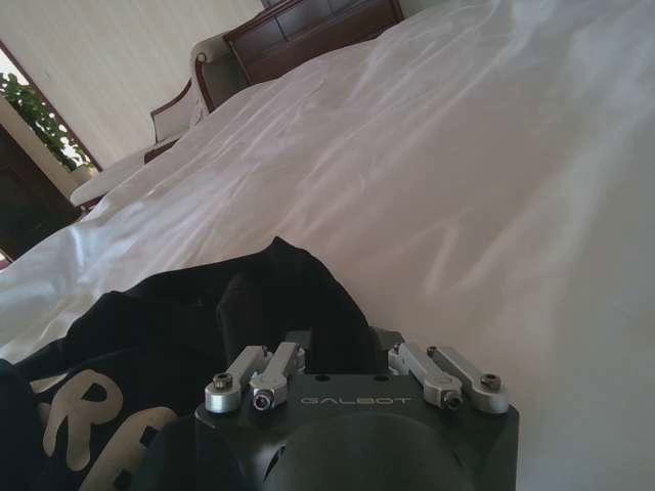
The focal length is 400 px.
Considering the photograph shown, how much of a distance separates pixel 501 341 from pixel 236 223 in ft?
0.993

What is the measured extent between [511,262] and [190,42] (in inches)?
140.55

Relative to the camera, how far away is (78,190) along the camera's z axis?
3.421 meters

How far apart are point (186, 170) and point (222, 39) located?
2325mm

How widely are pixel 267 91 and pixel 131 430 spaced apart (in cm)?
109.3

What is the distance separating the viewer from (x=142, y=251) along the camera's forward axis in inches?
21.10

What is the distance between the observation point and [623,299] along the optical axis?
0.574 feet

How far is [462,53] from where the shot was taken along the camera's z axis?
0.584 m

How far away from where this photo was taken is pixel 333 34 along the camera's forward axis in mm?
2551

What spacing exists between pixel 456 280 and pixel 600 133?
0.165 metres

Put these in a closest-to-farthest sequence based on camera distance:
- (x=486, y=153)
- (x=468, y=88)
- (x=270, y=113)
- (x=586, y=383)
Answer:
(x=586, y=383) → (x=486, y=153) → (x=468, y=88) → (x=270, y=113)

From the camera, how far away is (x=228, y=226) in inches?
16.90

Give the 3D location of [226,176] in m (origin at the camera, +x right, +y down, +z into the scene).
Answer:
(-0.140, -0.106, 0.590)

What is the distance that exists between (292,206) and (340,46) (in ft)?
8.205

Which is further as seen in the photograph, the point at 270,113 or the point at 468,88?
the point at 270,113

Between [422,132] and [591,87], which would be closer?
[591,87]

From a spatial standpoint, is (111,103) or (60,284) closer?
(60,284)

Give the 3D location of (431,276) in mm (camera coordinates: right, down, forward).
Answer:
(66, 17, 240)

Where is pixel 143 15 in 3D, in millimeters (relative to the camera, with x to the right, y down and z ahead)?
(-1395, -1829, 3112)

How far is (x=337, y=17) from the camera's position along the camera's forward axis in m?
2.496

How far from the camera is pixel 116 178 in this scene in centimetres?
319.2

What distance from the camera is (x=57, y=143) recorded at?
481.5cm

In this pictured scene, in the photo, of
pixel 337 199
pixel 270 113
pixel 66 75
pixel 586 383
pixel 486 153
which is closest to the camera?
pixel 586 383
